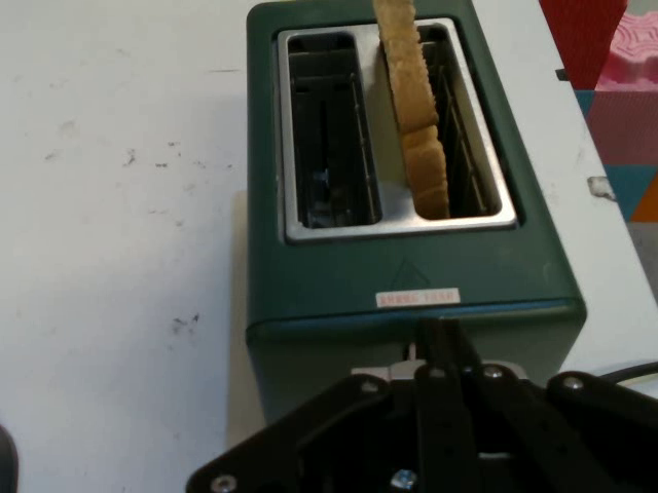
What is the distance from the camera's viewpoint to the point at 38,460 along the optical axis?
37.4 cm

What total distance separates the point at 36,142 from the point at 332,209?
0.304 metres

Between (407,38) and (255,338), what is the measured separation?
0.430ft

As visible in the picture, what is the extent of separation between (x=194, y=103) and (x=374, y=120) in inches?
12.18

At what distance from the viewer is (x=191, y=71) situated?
58.4 centimetres

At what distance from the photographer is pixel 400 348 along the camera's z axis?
0.236 meters

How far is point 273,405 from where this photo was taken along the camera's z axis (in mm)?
274

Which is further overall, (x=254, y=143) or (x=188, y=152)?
(x=188, y=152)

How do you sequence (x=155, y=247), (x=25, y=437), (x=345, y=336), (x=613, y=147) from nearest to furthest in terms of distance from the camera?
(x=345, y=336) < (x=25, y=437) < (x=155, y=247) < (x=613, y=147)

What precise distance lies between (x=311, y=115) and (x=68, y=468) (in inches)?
9.94

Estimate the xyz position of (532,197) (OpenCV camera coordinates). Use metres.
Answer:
(0.084, -0.020, 0.261)

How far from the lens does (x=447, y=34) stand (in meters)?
0.327

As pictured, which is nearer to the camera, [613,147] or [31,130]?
[31,130]

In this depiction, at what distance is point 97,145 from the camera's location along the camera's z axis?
530 mm

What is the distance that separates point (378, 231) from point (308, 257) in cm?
3.0

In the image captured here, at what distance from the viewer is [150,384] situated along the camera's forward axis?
0.400 m

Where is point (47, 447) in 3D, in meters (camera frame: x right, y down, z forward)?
(-0.170, 0.122, 0.378)

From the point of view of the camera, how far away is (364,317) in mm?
229

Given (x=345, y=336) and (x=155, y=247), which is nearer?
(x=345, y=336)

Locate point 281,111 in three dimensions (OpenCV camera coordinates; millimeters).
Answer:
(-23, -65, 300)

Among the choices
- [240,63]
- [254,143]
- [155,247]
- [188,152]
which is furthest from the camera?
[240,63]

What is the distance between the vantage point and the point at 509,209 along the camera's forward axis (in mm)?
256

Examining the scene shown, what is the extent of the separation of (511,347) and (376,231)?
0.069m
